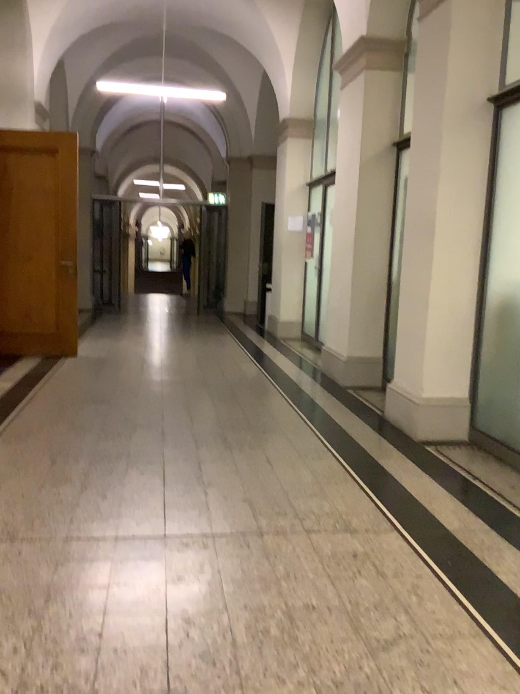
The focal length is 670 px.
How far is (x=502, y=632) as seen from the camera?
2.17m

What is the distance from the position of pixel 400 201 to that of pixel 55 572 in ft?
11.5

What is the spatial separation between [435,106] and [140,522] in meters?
3.20

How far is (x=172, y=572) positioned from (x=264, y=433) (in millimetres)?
1977

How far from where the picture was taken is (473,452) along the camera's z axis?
13.6 feet

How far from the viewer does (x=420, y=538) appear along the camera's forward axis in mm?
2875

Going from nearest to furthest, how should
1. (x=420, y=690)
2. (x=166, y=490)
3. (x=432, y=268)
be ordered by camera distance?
(x=420, y=690), (x=166, y=490), (x=432, y=268)

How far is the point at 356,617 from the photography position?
2.22 meters

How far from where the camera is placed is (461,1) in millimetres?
4160

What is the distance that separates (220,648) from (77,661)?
410 mm

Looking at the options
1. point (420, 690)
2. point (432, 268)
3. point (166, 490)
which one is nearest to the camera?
point (420, 690)

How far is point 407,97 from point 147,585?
374 centimetres

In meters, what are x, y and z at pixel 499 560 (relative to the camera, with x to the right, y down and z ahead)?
(0.95, 0.84, 2.69)

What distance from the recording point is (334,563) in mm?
2602

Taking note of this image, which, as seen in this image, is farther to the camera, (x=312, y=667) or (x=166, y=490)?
(x=166, y=490)

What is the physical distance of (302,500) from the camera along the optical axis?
3259 mm

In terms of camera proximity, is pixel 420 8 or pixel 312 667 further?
pixel 420 8

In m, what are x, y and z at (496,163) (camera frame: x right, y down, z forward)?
(1.46, -1.14, 4.18)

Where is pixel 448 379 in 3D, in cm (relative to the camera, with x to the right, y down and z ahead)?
(125, 21, 449)

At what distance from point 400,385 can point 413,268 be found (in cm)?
83

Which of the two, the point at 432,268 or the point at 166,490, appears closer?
the point at 166,490

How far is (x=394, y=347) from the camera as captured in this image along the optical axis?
493 centimetres

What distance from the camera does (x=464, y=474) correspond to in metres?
3.76
